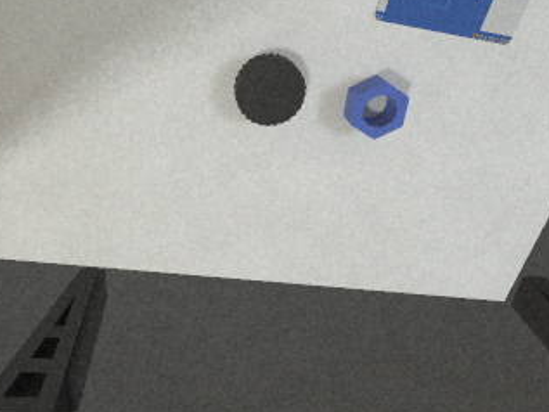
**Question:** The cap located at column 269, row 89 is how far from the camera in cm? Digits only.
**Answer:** 28.7

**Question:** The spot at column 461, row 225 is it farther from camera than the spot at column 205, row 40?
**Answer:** yes

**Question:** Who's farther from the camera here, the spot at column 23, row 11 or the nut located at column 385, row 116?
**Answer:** nut located at column 385, row 116

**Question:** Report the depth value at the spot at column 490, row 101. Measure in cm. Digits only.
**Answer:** 33.2

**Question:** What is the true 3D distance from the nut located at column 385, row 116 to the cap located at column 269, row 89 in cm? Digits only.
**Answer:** 7.8

